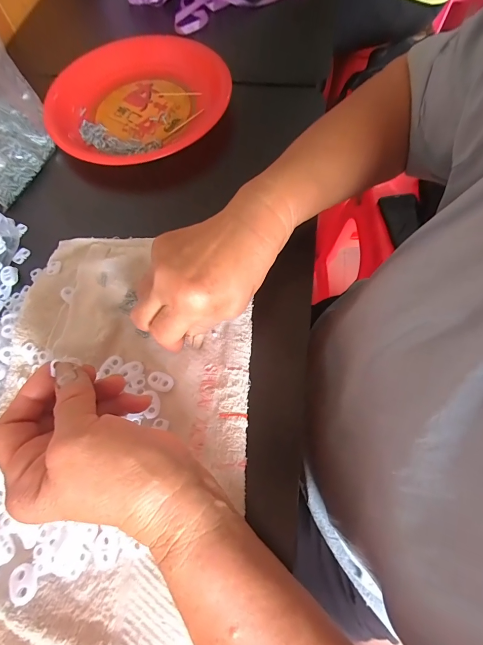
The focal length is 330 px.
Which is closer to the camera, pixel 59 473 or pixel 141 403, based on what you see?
pixel 59 473

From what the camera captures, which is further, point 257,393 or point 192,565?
point 257,393

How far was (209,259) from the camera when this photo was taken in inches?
8.62

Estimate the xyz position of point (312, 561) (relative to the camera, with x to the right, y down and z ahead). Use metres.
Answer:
(0.082, 0.274, 0.374)

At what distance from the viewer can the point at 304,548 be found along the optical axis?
1.252ft

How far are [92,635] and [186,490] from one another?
0.132 m

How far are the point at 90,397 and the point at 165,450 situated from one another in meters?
0.056

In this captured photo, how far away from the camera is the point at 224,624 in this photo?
160 millimetres

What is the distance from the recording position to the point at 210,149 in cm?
40.5

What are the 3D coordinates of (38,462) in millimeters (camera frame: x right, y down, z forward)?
(-106, 73, 170)

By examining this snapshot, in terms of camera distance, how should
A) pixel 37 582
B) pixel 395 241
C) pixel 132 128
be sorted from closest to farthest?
pixel 37 582 < pixel 132 128 < pixel 395 241

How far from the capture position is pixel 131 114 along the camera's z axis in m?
0.416

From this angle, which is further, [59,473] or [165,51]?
[165,51]

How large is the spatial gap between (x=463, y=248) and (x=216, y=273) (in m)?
0.152

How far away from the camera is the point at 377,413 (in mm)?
229

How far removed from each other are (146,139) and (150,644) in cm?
47.2

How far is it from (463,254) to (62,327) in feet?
1.006

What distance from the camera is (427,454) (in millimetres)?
190

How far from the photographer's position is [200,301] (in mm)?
212

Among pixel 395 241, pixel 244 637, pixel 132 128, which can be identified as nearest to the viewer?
pixel 244 637

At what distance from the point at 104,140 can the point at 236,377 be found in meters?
0.341

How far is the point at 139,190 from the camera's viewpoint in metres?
0.410

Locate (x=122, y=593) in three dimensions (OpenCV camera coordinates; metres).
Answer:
(-0.081, 0.183, 0.220)
